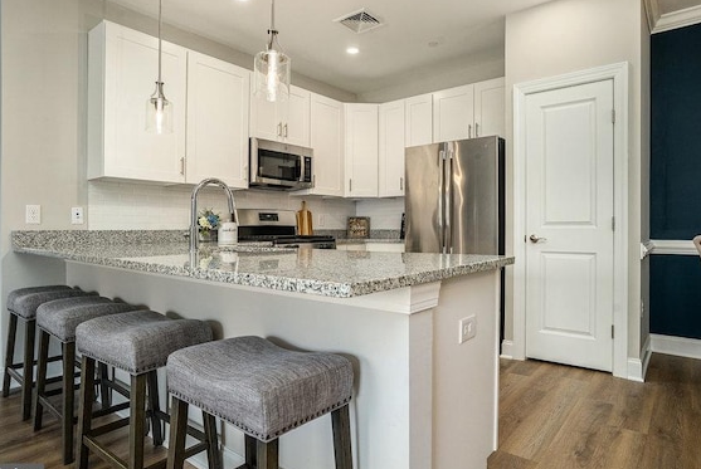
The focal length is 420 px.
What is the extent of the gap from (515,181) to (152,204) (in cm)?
281

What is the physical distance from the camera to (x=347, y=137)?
4.56 meters

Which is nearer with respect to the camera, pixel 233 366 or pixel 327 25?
pixel 233 366

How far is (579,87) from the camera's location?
2922 mm

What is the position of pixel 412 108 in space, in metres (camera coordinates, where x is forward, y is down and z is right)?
(4.27, -1.28, 0.63)

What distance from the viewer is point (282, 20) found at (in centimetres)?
336

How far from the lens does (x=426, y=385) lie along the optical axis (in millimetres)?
1247

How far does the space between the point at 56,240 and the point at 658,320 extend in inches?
177

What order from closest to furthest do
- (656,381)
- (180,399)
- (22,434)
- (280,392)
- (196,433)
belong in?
(280,392) < (180,399) < (196,433) < (22,434) < (656,381)

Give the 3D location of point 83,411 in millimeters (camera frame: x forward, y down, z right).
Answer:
(1705, 692, -1041)

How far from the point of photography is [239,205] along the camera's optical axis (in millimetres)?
3952

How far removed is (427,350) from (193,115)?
2.74 meters

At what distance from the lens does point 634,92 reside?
2.74 meters

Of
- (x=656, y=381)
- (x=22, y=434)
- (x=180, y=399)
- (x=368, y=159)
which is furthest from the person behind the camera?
(x=368, y=159)

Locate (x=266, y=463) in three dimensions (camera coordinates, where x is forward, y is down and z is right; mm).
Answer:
(1043, 550, -202)

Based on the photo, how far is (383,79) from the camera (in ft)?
15.5

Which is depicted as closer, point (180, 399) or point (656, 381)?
point (180, 399)

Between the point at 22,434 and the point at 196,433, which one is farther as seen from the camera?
the point at 22,434

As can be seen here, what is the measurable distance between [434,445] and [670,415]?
1691 millimetres

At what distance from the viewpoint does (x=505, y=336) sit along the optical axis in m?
3.36

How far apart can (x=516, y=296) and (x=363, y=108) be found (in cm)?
253

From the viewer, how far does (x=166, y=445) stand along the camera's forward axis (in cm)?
202

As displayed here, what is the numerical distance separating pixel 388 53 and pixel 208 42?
1.63 metres
